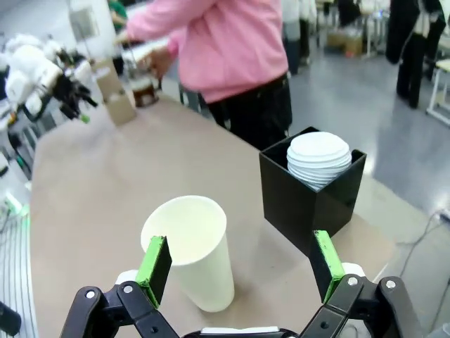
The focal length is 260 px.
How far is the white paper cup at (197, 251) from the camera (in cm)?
26.0
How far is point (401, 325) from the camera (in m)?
0.064
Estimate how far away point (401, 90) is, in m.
2.449
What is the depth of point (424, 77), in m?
2.919
